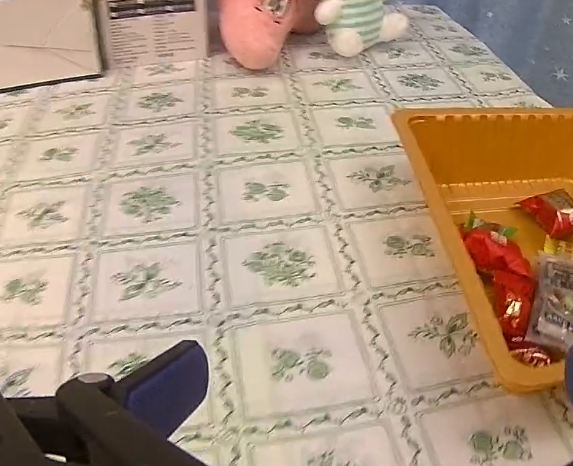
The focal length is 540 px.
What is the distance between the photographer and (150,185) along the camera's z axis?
0.469 m

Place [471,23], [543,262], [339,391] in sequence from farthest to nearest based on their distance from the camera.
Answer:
[471,23], [543,262], [339,391]

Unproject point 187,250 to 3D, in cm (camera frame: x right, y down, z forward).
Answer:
(-7.6, 1.4, 41.3)

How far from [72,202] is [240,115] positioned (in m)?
0.192

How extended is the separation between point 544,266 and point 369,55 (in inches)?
16.09

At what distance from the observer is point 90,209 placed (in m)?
0.450

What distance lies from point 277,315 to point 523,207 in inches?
8.80

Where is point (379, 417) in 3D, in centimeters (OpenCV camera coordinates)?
(5.1, 10.9, 30.5)

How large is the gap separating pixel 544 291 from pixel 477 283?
7.6cm

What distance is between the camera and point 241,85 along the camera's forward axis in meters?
0.597

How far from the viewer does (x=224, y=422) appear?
12.07 inches

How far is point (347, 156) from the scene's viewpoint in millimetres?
495

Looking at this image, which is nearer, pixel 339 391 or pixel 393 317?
pixel 339 391

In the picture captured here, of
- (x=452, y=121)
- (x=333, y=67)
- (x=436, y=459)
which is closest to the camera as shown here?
(x=436, y=459)

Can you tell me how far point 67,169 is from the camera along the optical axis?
0.490 metres

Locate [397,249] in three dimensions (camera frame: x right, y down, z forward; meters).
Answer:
(0.083, 0.012, 0.407)

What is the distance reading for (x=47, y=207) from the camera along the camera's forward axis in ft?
1.482

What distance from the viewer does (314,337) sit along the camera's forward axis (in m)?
0.350

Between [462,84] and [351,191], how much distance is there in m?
0.252

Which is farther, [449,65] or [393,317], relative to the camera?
[449,65]

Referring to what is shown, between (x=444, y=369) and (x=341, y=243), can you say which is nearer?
(x=444, y=369)

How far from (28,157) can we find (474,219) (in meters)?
0.424

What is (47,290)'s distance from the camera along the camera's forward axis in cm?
38.3
